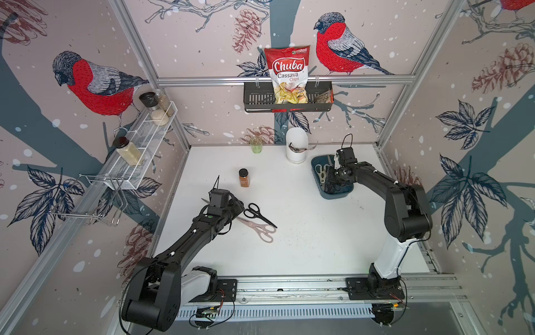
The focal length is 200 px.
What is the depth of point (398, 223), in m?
0.504
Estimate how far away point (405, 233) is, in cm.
50.8
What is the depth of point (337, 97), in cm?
105.1
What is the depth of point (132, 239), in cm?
81.0
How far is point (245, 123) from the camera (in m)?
1.167
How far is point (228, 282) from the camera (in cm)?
75.9
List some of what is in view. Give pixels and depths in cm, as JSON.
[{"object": "circuit board with wires", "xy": [224, 311], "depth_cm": 71.1}, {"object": "white cylindrical utensil holder", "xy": [298, 136], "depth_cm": 107.1}, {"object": "green glass cup", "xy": [256, 149], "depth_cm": 114.7}, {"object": "red pepper spice jar", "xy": [243, 172], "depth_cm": 97.6}, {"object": "glass jar behind on shelf", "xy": [168, 109], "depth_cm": 88.0}, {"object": "black-lid spice jar on shelf", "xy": [158, 117], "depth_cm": 84.0}]
